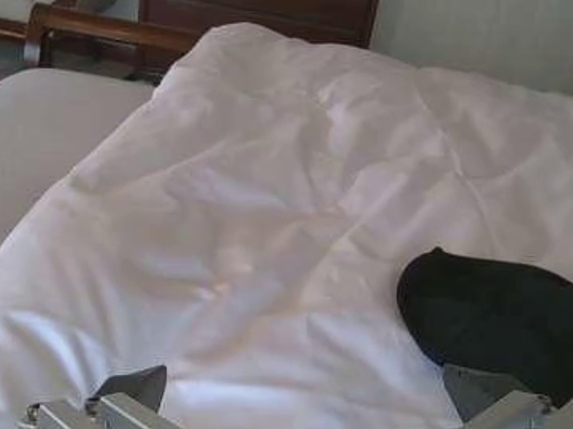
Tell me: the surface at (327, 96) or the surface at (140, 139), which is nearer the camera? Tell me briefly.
The closer one is the surface at (140, 139).

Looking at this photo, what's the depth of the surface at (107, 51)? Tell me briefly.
Approximately 345.8 centimetres.

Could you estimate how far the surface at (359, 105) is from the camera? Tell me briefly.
Estimated at 112.4 centimetres.

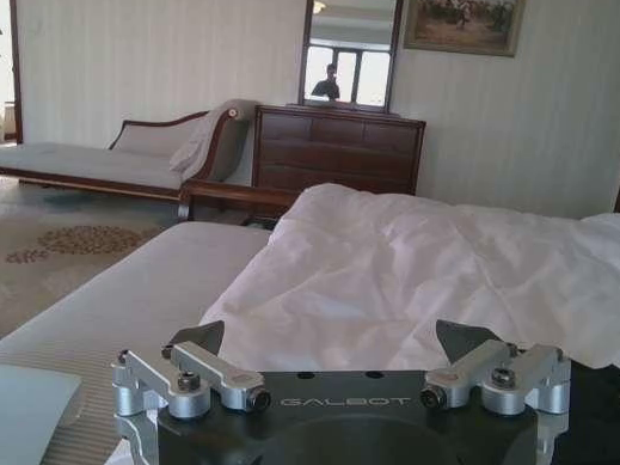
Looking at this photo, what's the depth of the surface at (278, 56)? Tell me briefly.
Approximately 351.3 centimetres.

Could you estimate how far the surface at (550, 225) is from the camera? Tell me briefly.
Estimated at 152.9 centimetres.

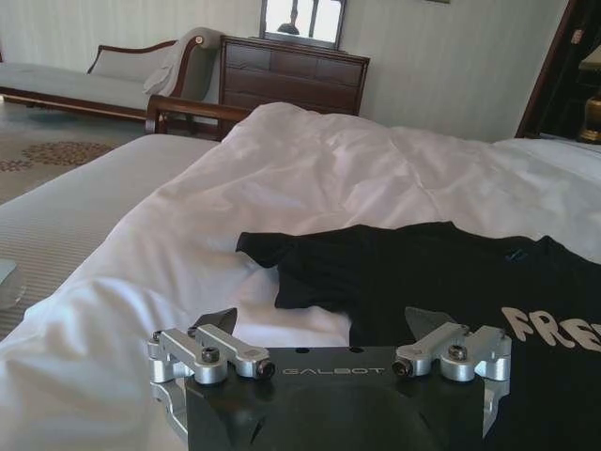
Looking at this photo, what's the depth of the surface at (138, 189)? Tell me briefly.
Approximately 100.1 centimetres.

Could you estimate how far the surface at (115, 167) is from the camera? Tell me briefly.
Estimated at 111.9 centimetres.

